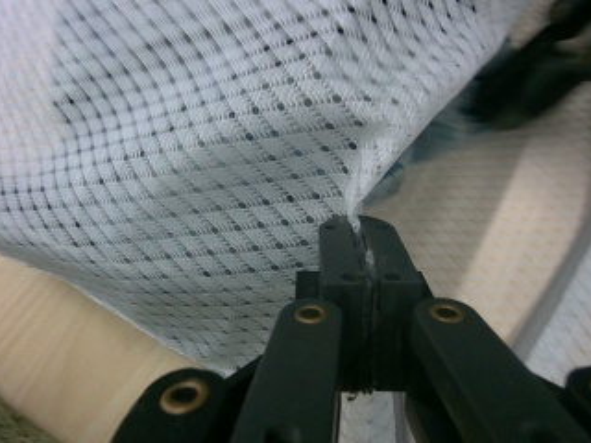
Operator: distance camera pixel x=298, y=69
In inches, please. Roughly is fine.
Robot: Pixel x=298, y=69 sits about 5 in away.
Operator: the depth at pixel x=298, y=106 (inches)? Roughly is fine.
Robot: Around 5 in.
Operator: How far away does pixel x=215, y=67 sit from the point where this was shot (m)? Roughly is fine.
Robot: I'd estimate 0.12 m.
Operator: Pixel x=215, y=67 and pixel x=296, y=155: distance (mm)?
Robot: About 43 mm.
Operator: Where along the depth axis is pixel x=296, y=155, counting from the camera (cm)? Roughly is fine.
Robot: Maybe 11 cm.
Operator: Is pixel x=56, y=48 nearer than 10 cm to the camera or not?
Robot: No
